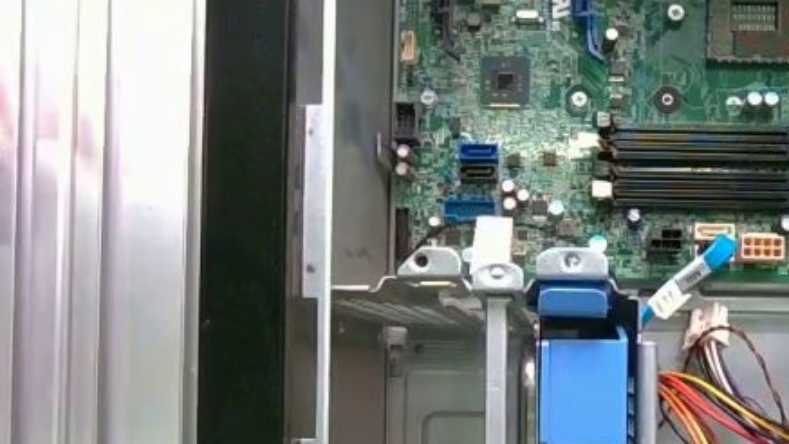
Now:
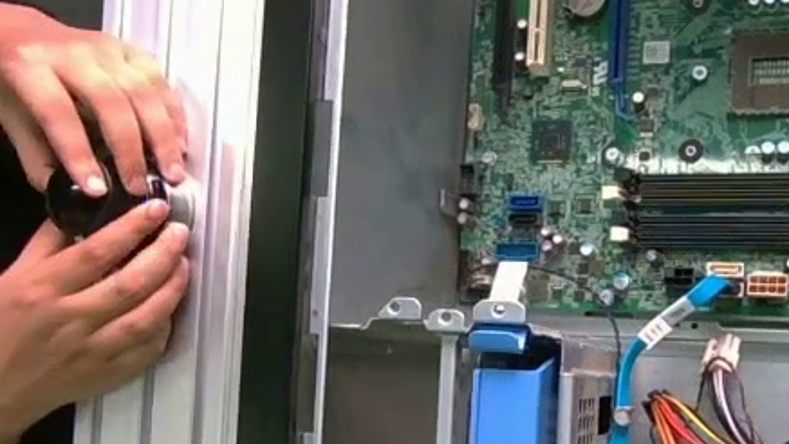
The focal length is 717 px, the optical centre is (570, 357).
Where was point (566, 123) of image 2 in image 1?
[522, 61]
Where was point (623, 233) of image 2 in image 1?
[608, 189]
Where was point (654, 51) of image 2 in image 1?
out of view
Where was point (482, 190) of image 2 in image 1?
[422, 136]
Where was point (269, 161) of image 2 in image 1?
[233, 47]
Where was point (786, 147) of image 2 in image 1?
[773, 99]
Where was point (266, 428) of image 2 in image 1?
[246, 435]
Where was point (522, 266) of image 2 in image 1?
[507, 223]
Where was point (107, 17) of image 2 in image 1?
out of view
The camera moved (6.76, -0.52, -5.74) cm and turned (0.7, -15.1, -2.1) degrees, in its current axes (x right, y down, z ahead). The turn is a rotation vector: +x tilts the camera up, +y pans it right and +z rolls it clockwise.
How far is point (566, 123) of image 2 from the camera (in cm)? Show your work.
Same point in image 1: (522, 61)
Lens distortion: small
Corrected for the turn = (522, 61) rotated by (-0.7, 15.1, 2.1) degrees = (724, 68)
Shift in x = 724 − 566 = 158 px
Pixels from centre = 724 − 570 = 154 px
Depth = (focal length × move right − pixels from centre × move ahead) ÷ shift = (717 × 6.76 − 154 × (-5.74)) ÷ 158 = (4846.92 − (-883.96)) ÷ 158 = 5730.88 ÷ 158 = 36.3 cm
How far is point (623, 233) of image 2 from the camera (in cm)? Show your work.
Same point in image 1: (608, 189)
Lens distortion: small
Corrected for the turn = (608, 189) rotated by (-0.7, 15.1, 2.1) degrees = (811, 195)
Shift in x = 811 − 623 = 188 px
Pixels from centre = 811 − 570 = 241 px
Depth = (focal length × move right − pixels from centre × move ahead) ÷ shift = (717 × 6.76 − 241 × (-5.74)) ÷ 188 = (4846.92 − (-1383.34)) ÷ 188 = 6230.26 ÷ 188 = 33.1 cm
